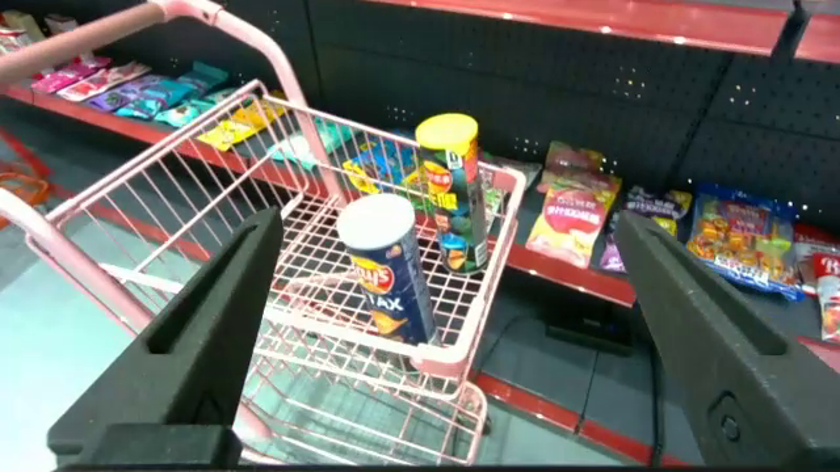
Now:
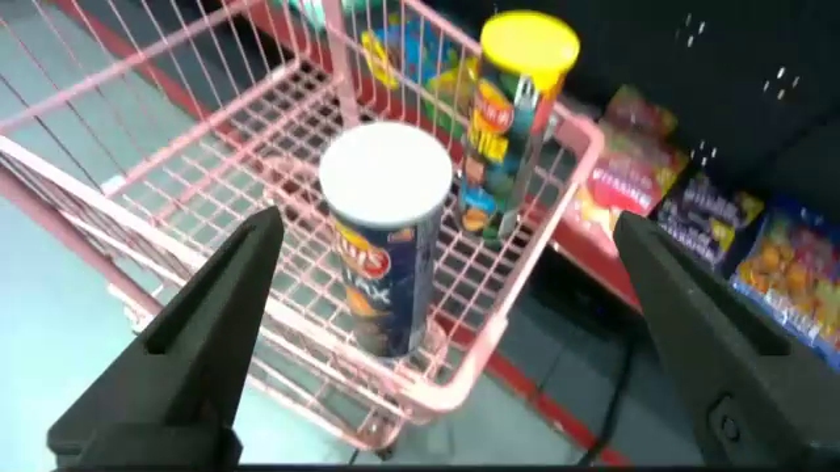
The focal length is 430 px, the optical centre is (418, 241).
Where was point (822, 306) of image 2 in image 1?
[764, 256]
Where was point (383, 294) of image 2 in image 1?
[396, 302]
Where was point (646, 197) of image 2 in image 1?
[594, 215]
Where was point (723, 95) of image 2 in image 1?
[623, 126]
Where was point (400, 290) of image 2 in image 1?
[407, 296]
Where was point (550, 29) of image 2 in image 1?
[455, 118]
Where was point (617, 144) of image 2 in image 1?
[559, 184]
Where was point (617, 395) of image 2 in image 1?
[656, 403]
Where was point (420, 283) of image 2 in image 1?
[418, 289]
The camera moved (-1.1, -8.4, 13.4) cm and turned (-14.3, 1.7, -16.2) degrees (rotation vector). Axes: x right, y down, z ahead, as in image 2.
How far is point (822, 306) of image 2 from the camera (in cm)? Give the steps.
Same point in image 1: (764, 256)
Lens distortion: small
Corrected for the turn = (764, 256) rotated by (14.3, -1.7, 16.2) degrees = (739, 243)
Disparity in x = 739 - 822 = -83 px
Pixels from centre = 739 - 418 = 321 px
Depth = (focal length * move right - pixels from centre * move ahead) / disparity = (430 * (-1.1) - 321 * 13.4) / (-83) = (-473 - 4301.4) / (-83) = -4774.4 / (-83) = 57.5 cm
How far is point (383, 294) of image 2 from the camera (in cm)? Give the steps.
Same point in image 1: (396, 302)
Lens distortion: small
Corrected for the turn = (396, 302) rotated by (14.3, -1.7, 16.2) degrees = (382, 185)
Disparity in y = 185 - 294 = -109 px
Pixels from centre = 185 - 241 = -56 px
Depth = (focal length * move down - pixels from centre * move ahead) / disparity = (430 * (-8.4) - (-56) * 13.4) / (-109) = (-3612 - (-750.4)) / (-109) = -2861.6 / (-109) = 26.3 cm
